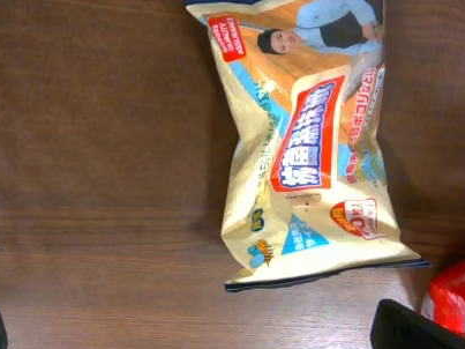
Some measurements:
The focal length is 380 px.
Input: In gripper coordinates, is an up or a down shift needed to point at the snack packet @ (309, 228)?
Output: It's down in the gripper's frame.
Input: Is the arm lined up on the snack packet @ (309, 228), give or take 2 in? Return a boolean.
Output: false
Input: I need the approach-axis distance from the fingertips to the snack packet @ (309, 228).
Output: I'd say 5.7 in.
